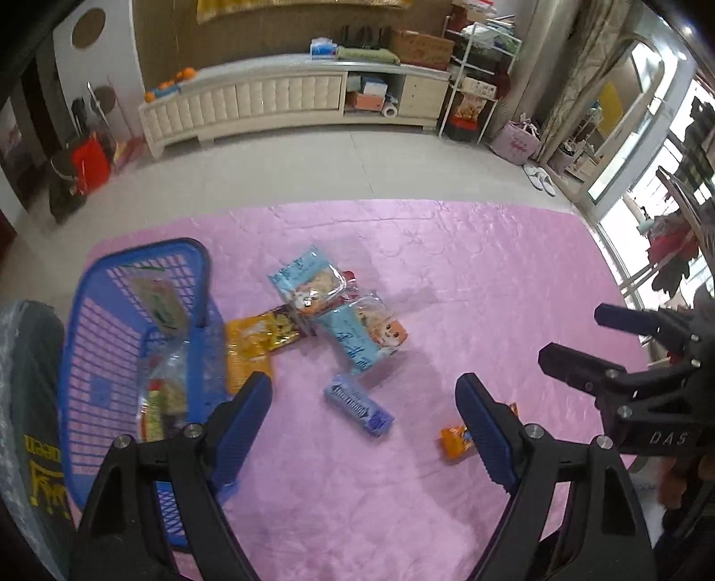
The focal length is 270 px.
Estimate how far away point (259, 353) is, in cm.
28.7
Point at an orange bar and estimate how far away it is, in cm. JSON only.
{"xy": [456, 442], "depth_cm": 25.8}
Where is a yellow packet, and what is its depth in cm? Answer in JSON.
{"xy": [255, 340], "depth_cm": 29.5}
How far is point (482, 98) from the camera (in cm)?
117.6
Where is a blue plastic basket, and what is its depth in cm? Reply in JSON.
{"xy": [133, 273], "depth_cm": 20.7}
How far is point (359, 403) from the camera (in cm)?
26.8
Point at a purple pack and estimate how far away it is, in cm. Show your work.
Position in the image: (357, 403)
Edges: (349, 418), (369, 396)
Size in the image = sqrt((369 - 349)**2 + (418 - 396)**2) = 30 px
True size ~ 3.0 cm
Distance from the camera = focal length * true size / size in the image = 270 * 3.0 / 30 = 27.0 cm
